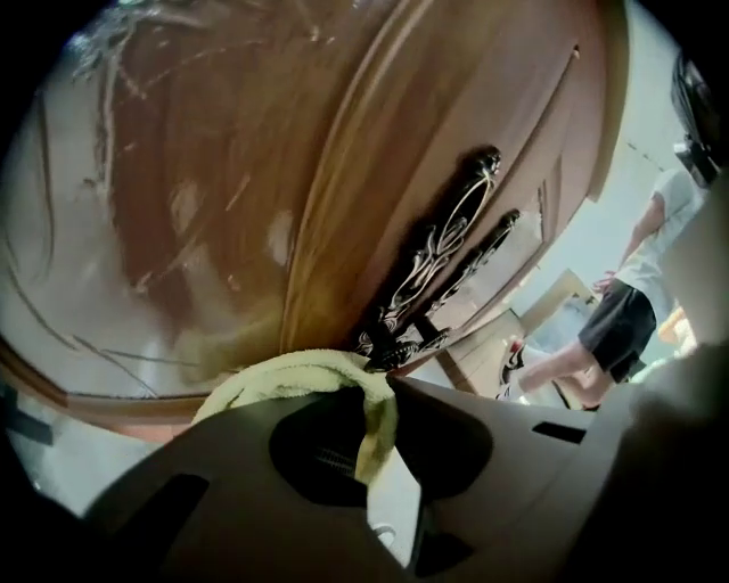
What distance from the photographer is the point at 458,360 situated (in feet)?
2.400

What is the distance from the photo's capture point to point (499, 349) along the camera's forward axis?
3.308ft

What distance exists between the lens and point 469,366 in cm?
73.8

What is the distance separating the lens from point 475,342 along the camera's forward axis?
2.987 feet

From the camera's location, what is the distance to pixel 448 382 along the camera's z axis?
726 millimetres

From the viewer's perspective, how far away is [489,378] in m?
0.737
